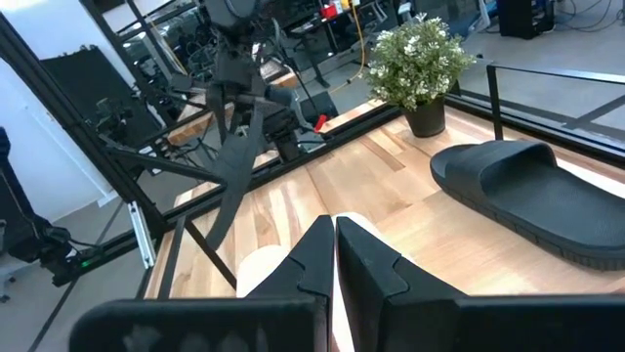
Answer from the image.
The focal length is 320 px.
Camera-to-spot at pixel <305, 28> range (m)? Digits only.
4.43
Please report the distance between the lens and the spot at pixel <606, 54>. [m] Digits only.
2.40
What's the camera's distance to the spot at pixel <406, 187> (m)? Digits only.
0.55
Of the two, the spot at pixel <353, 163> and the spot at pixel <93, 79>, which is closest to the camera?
spot at pixel <353, 163>
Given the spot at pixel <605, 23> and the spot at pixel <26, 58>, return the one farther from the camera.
spot at pixel <605, 23>
